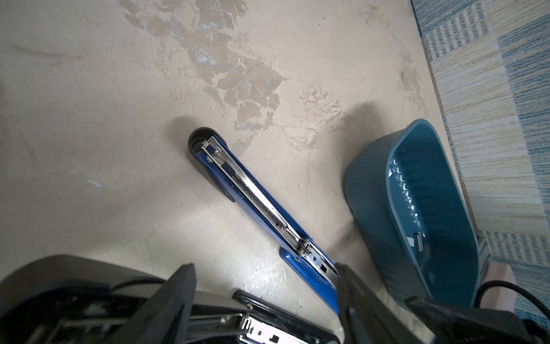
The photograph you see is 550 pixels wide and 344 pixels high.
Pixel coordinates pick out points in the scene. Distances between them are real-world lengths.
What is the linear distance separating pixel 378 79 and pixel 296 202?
0.28 m

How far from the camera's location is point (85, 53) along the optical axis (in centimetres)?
14.6

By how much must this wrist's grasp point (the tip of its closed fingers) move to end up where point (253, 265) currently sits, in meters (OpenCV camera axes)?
(-0.010, 0.040, 0.094)

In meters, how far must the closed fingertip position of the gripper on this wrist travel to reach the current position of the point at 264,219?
0.08

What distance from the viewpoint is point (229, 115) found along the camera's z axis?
197 mm

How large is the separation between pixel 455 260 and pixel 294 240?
32.6 centimetres

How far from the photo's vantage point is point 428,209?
12.87 inches

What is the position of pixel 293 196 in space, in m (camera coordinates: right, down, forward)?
(0.033, 0.033, 0.222)

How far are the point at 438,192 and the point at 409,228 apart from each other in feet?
0.23

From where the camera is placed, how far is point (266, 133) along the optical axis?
8.48 inches

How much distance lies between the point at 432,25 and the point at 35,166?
2.465 ft

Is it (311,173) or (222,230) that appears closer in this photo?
(222,230)

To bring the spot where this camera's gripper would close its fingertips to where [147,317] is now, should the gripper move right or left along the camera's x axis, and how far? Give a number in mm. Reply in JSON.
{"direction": "left", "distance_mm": 38}

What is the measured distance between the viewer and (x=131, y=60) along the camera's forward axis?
0.16 meters

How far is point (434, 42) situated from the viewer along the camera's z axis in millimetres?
487

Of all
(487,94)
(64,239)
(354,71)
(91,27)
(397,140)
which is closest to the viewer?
(64,239)

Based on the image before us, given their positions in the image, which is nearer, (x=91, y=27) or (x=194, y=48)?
(x=91, y=27)

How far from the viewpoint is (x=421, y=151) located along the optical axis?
28.9cm

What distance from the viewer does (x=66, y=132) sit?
0.444 ft

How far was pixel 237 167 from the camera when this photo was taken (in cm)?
16.4

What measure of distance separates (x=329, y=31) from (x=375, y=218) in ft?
0.85

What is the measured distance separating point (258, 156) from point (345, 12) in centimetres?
29.3

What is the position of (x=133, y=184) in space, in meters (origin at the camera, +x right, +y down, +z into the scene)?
(-0.102, 0.014, 0.150)

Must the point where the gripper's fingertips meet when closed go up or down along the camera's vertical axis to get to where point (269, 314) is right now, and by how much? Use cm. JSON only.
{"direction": "down", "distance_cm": 7.8}

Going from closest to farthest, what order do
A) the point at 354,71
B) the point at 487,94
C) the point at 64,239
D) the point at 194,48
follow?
the point at 64,239 < the point at 194,48 < the point at 354,71 < the point at 487,94

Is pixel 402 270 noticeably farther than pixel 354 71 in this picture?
No

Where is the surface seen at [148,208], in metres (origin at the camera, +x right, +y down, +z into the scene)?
(-0.092, 0.032, 0.153)
